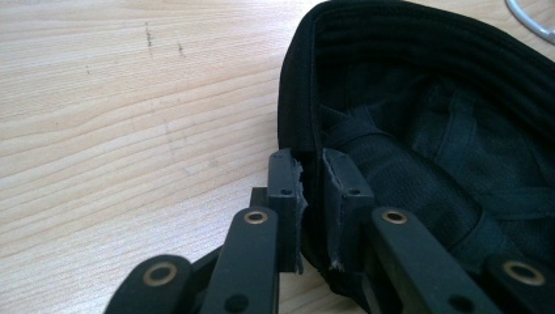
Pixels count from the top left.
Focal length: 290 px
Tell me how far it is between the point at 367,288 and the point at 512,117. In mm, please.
Around 179 mm
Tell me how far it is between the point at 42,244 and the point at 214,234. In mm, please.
Around 79 mm
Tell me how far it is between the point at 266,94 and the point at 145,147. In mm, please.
Around 82 mm
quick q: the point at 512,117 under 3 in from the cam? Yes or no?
No
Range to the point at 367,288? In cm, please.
Around 7.1 cm
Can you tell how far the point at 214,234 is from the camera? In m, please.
Around 0.140 m
